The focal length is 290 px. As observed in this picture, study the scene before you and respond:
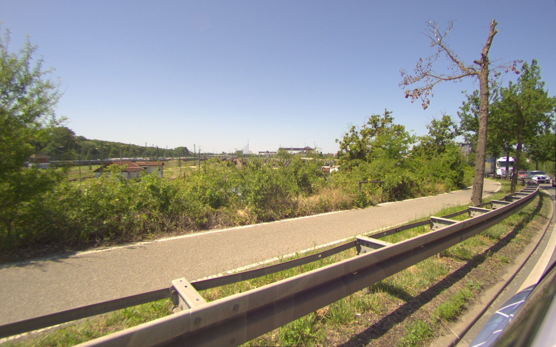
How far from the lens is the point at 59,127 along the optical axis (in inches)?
186

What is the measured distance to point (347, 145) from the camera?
1869 centimetres

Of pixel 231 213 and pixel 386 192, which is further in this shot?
pixel 386 192

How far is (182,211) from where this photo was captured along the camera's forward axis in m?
5.94

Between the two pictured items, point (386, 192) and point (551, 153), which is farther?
point (551, 153)

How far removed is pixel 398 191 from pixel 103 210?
35.5ft

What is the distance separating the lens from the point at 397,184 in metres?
11.2

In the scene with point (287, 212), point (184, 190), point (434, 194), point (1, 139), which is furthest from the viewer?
point (434, 194)

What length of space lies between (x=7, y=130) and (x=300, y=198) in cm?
602

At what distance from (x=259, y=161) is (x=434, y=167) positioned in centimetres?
1478

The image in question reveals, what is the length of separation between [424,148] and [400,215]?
102 ft

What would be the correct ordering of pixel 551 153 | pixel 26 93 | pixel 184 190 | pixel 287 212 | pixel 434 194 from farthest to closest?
pixel 551 153 > pixel 434 194 > pixel 287 212 > pixel 184 190 > pixel 26 93

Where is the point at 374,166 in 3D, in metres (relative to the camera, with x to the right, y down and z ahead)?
(4.64, -0.18, 13.25)

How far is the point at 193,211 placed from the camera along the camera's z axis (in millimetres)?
5798

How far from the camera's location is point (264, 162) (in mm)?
8636

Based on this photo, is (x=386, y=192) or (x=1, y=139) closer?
(x=1, y=139)

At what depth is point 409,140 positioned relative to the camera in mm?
16106

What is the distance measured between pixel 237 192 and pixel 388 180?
22.0 feet

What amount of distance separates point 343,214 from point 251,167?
277cm

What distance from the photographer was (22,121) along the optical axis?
413 cm

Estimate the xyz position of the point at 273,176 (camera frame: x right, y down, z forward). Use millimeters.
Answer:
(-30, 158, 7658)

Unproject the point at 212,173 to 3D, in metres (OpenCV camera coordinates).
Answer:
(-1.59, 0.08, 7.40)

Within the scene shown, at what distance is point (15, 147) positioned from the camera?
394cm
